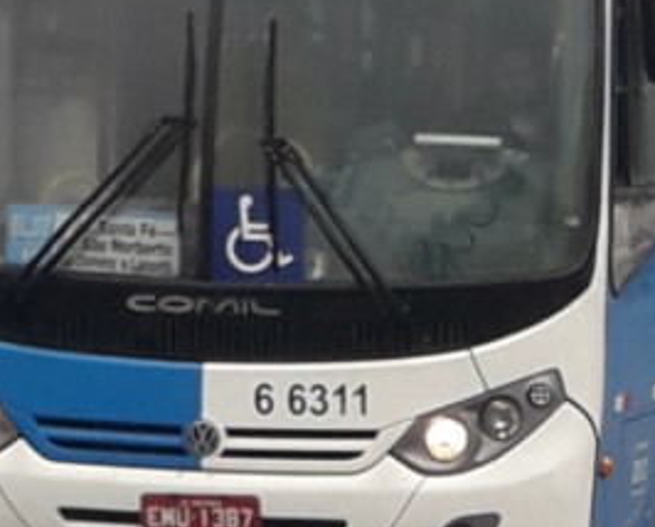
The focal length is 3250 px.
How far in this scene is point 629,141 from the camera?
11101 mm

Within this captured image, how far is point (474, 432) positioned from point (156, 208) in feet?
4.16

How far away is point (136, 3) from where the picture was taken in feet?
35.5

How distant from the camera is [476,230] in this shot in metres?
10.6

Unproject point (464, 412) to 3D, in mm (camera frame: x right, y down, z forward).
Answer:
(443, 483, 10509)

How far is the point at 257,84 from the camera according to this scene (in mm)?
10645

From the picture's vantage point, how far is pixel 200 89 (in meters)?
10.7

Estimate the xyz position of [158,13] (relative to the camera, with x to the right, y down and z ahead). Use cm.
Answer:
(-56, -83, 1078)

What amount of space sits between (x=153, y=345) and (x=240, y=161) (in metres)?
0.66

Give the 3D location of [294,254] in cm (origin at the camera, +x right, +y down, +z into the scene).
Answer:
(-11, -3, 1051)

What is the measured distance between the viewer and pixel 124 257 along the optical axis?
10.6 metres

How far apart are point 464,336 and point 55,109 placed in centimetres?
157

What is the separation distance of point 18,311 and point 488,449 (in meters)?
1.61

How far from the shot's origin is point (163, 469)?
1053 cm

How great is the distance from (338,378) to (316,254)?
409 millimetres

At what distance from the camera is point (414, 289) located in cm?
1047

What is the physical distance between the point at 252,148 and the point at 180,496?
45.3 inches

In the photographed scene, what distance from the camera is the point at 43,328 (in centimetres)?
1068
